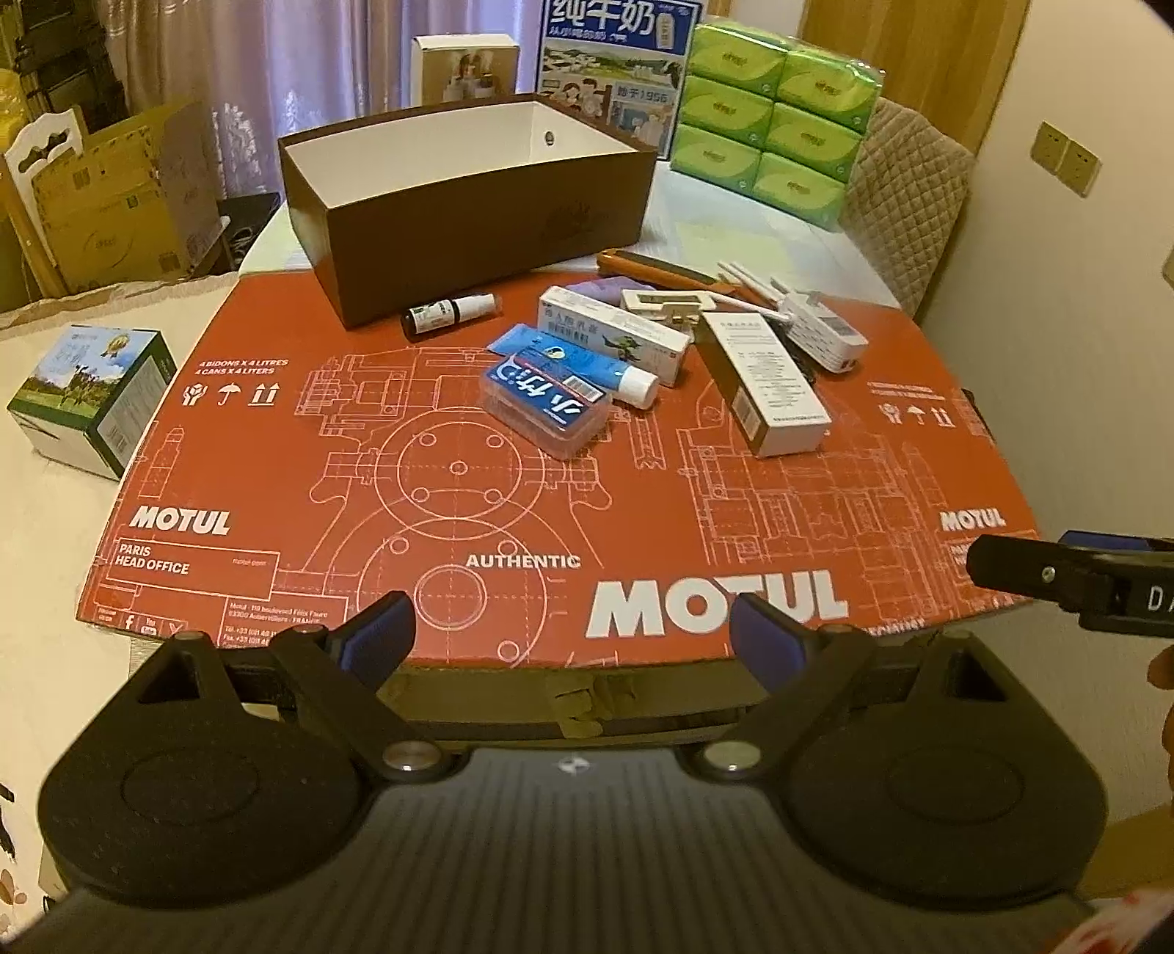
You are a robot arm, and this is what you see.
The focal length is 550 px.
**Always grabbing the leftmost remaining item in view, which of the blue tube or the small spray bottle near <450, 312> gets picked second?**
the blue tube

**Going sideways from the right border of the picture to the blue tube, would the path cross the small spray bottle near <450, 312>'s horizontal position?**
no

